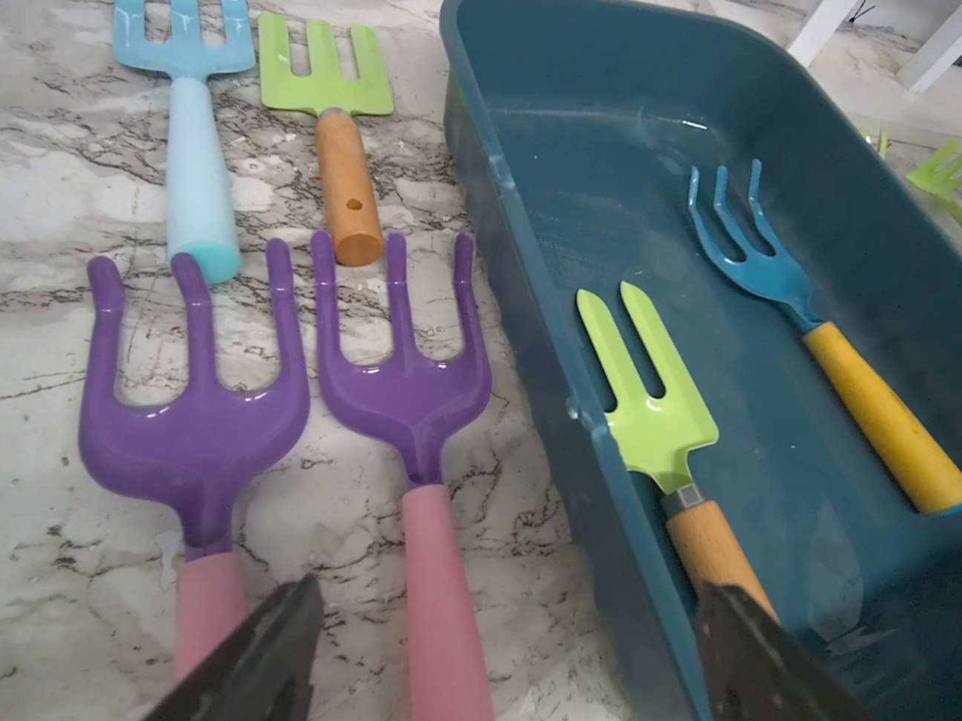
**Along the approach axis only, how far from the fingertips to the wooden handle @ 353,219? Answer in a sentence.**
The forward distance from the fingertips along the tool axis to the wooden handle @ 353,219 is 5.8 inches.

**how do i move the hand so it points straight at the pale blue fork @ 199,188, left/right and up/down
Answer in a sentence.**
You point straight at the pale blue fork @ 199,188 after moving 4.9 inches left and 1.6 inches up.

**aim check on the wooden handle @ 353,219, tolerance 1 inch
Yes or no?**
No.

**How big is the gap between the gripper tips and the yellow handle @ 933,483? Answer in a sentence.**
The straight-line distance between the gripper tips and the yellow handle @ 933,483 is 9.6 inches.

